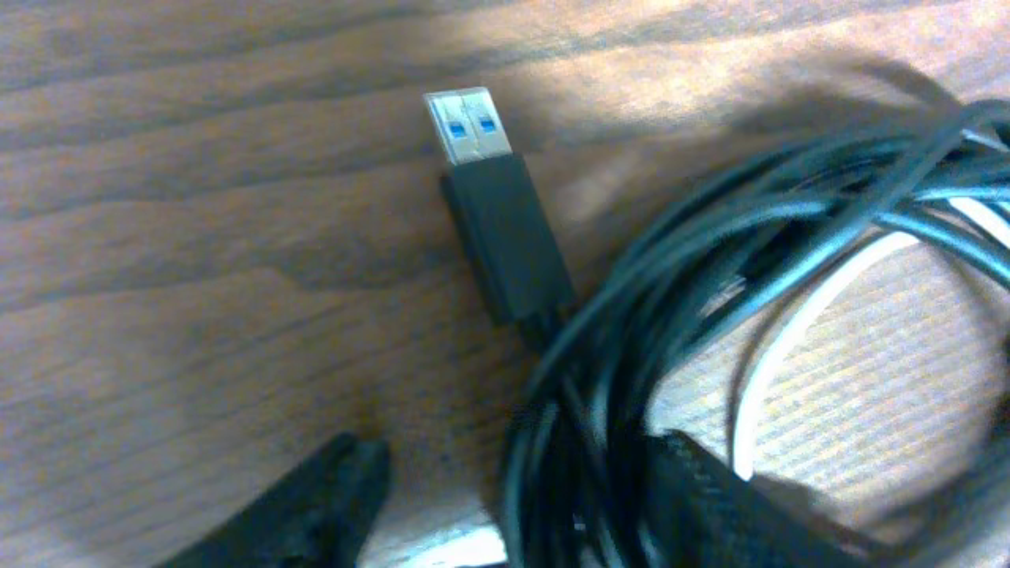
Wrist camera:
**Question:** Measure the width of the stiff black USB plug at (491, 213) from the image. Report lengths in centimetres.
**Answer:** 1.5 centimetres

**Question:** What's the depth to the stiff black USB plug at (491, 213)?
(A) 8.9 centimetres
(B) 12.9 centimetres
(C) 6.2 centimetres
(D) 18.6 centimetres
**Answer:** A

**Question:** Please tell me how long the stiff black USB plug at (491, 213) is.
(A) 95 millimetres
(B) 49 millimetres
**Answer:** B

